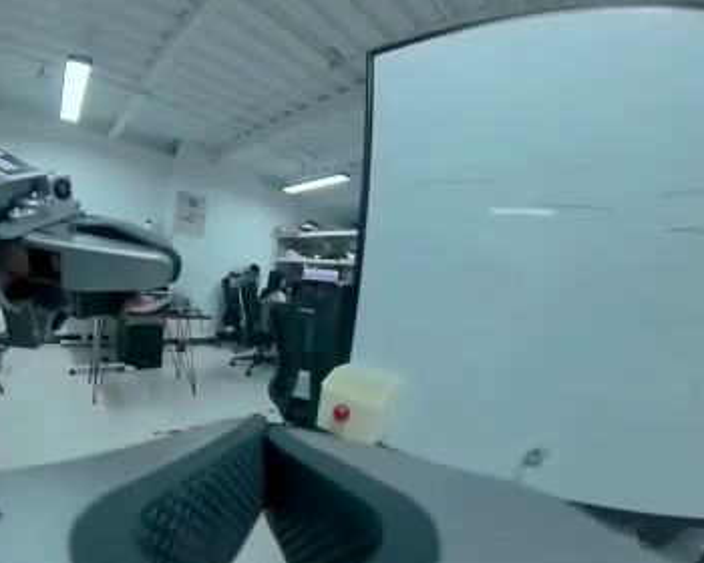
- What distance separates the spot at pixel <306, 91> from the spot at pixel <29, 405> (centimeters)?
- 353.7cm
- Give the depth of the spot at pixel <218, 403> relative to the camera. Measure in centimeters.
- 223.3cm
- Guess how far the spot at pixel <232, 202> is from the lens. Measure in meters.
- 4.084m
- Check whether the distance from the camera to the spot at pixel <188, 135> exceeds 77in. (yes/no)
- Yes
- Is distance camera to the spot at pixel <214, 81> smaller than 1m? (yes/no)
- No
